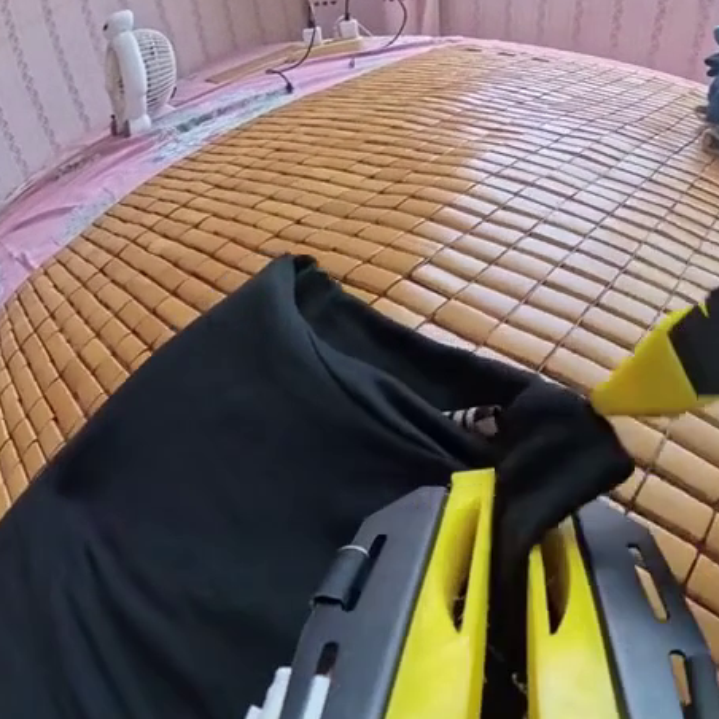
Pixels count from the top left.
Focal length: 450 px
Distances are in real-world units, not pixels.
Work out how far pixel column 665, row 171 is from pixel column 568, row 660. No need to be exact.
Roughly 497 mm

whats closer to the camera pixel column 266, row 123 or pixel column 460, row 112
Pixel column 460, row 112

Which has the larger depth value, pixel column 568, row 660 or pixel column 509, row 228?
Pixel column 509, row 228

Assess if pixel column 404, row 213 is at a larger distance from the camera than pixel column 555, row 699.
Yes

